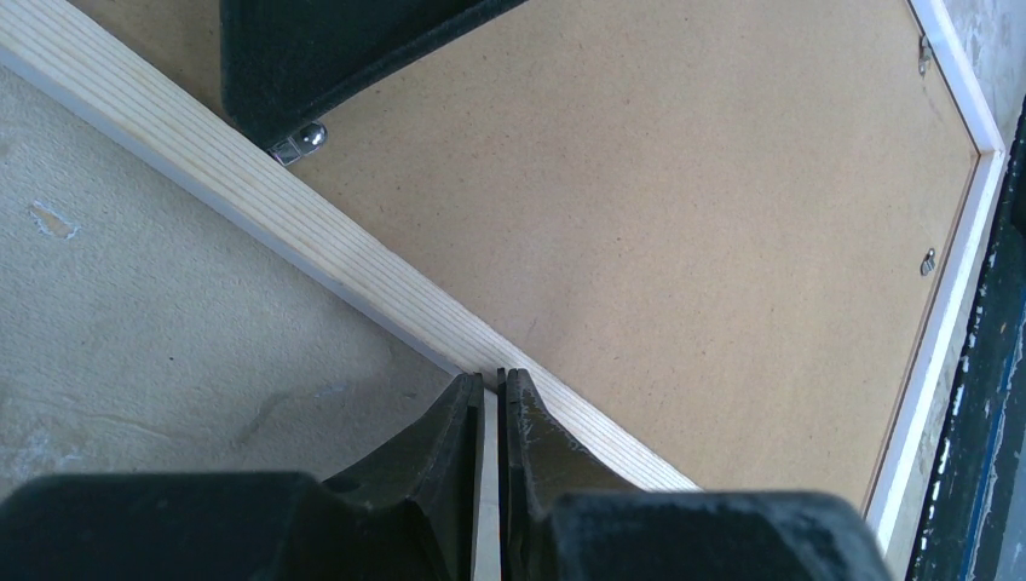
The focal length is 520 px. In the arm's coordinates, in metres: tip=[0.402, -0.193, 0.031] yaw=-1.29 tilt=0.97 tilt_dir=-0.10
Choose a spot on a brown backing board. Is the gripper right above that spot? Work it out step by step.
Brown backing board: pixel (664, 174)
Going straight down, the gripper lands at: (476, 378)
Gap right in the picture ≈ 0.079 m
Gap up in the picture ≈ 0.074 m
Picture right, in the arm's axes = (cos(yaw), sin(yaw)) = (cos(-1.29), sin(-1.29)) = (0.277, -0.961)
Picture up, in the arm's axes = (-sin(yaw), cos(yaw)) = (0.961, 0.277)
Move = gap right × picture right + gap up × picture up = 0.079 × (0.277, -0.961) + 0.074 × (0.961, 0.277) = (0.093, -0.055) m
Target = tip + move = (0.402, -0.193) + (0.093, -0.055) = (0.495, -0.248) m
Distance to move = √(0.093² + (-0.055)²) = 0.108 m
Lined up (within 0.02 m)? 0.108 ≥ 0.02, so no
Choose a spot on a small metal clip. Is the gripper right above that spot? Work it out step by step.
Small metal clip: pixel (928, 265)
Going straight down, the gripper lands at: (476, 378)
Gap right in the picture ≈ 0.306 m
Gap up in the picture ≈ 0.052 m
Picture right, in the arm's axes = (cos(yaw), sin(yaw)) = (cos(-1.29), sin(-1.29)) = (0.277, -0.961)
Picture up, in the arm's axes = (-sin(yaw), cos(yaw)) = (0.961, 0.277)
Move = gap right × picture right + gap up × picture up = 0.306 × (0.277, -0.961) + 0.052 × (0.961, 0.277) = (0.135, -0.280) m
Target = tip + move = (0.402, -0.193) + (0.135, -0.280) = (0.537, -0.473) m
Distance to move = √(0.135² + (-0.280)²) = 0.311 m
Lined up (within 0.02 m)? 0.311 ≥ 0.02, so no
